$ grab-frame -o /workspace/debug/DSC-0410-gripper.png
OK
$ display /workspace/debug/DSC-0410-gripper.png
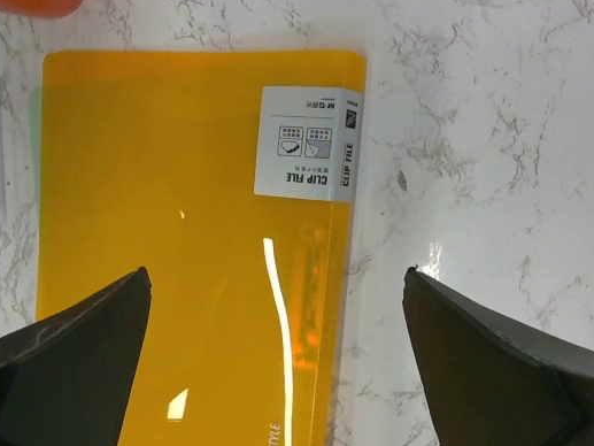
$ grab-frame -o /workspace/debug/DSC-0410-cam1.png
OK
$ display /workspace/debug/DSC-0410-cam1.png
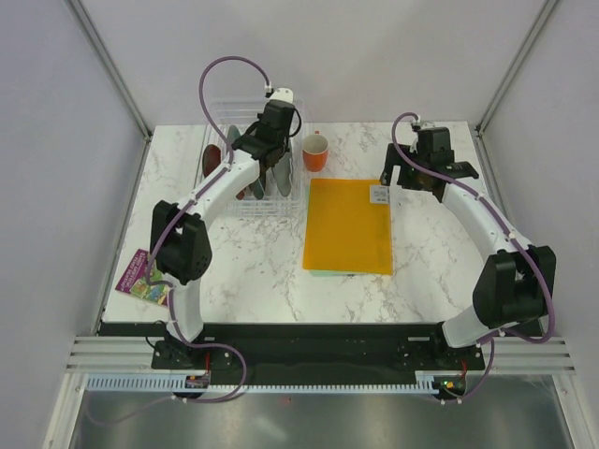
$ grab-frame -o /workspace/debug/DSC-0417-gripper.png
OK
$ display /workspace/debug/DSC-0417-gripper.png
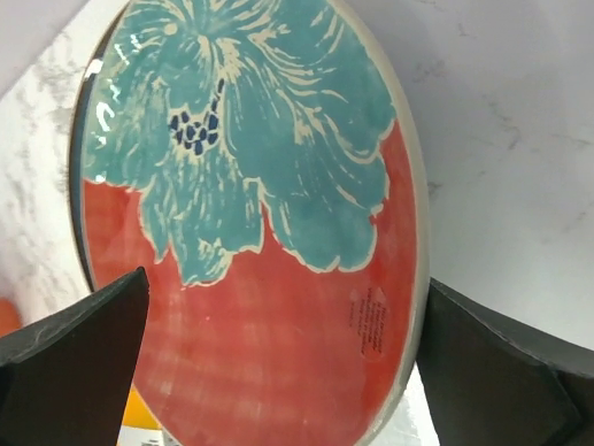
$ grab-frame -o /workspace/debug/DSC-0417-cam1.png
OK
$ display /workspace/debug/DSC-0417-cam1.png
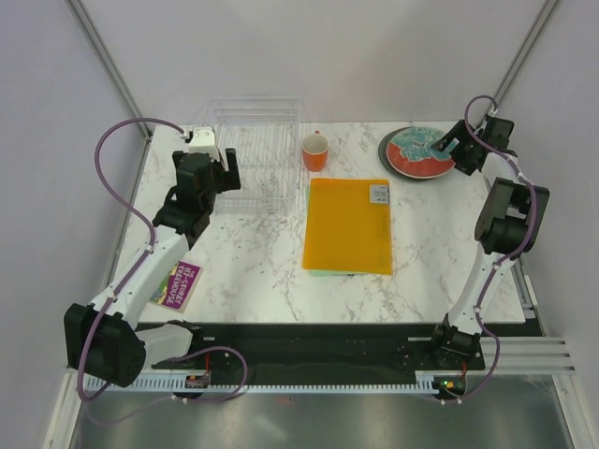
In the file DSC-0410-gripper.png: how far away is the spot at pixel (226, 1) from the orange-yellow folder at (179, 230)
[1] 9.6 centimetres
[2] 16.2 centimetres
2
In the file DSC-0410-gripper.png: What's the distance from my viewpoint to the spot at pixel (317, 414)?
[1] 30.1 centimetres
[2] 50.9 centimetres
1
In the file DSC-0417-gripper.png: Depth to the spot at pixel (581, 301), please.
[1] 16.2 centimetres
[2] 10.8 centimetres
1
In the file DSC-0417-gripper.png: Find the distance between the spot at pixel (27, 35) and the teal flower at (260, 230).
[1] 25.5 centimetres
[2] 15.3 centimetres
1
